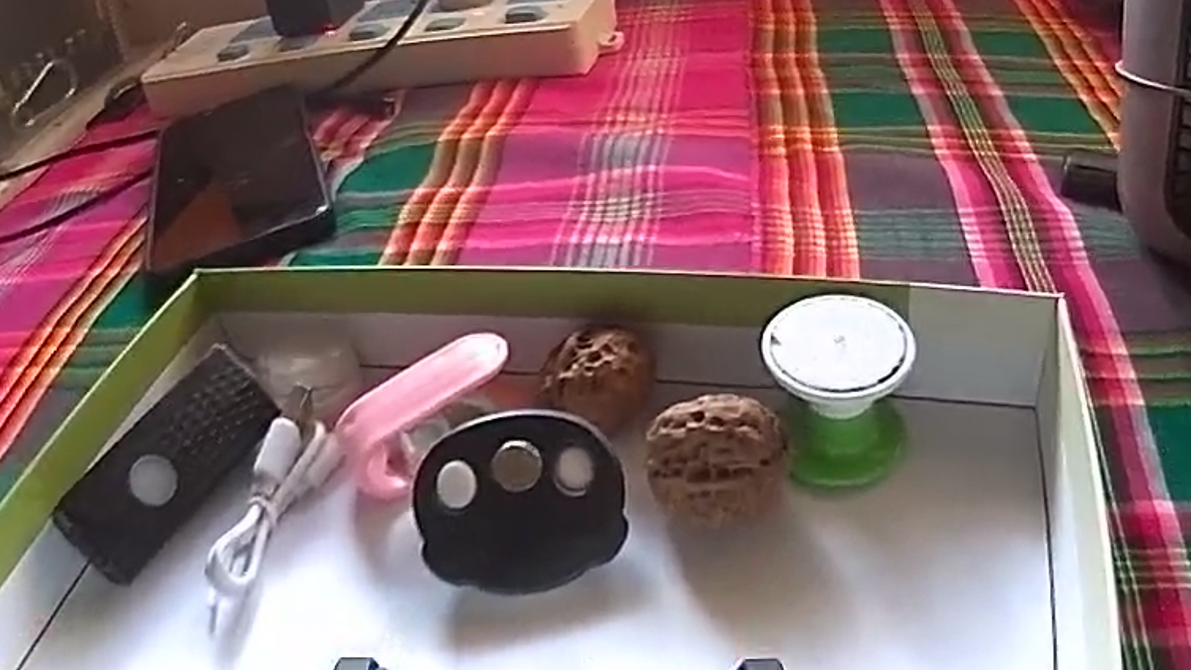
<question>If this photo were printed on thin paper and viewed from the back against a light, which side would the black remote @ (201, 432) be on, right or left?</question>
<answer>right</answer>
<question>If the robot was trying to centre the black remote, did its aim overshoot to the right?</question>
<answer>yes</answer>
